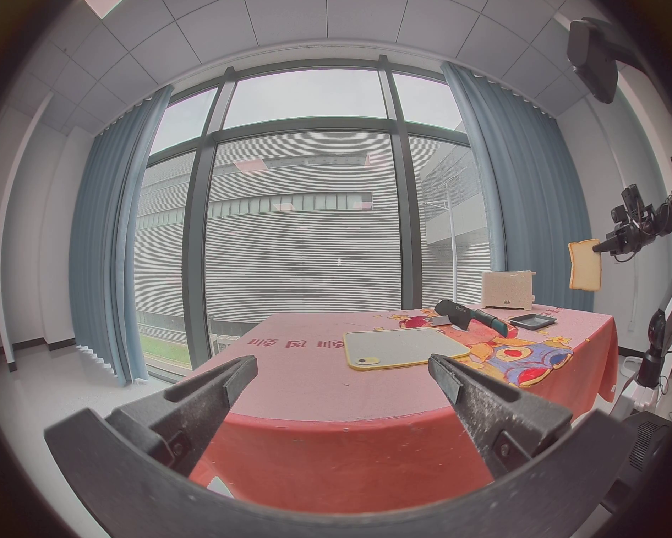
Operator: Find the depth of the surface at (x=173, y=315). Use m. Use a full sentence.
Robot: The distance between the lens and the surface at (x=173, y=315) is 1.15 m.
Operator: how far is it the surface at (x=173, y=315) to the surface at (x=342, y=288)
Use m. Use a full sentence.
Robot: The straight-line distance between the surface at (x=173, y=315) and the surface at (x=342, y=288) is 1.33 m.
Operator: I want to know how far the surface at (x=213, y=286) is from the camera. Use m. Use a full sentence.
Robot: The estimated depth of the surface at (x=213, y=286) from the camera is 1.21 m.
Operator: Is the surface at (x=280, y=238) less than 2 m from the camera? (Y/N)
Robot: Y
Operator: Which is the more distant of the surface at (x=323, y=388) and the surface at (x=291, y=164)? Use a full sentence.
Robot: From the camera's viewpoint, the farther of the surface at (x=323, y=388) and the surface at (x=291, y=164) is the surface at (x=291, y=164).
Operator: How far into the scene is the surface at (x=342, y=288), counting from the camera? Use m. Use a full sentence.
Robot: The z-distance from the camera to the surface at (x=342, y=288) is 1.22 m.
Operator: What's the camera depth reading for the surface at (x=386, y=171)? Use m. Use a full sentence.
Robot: From the viewpoint of this photo, the surface at (x=386, y=171) is 1.22 m away.
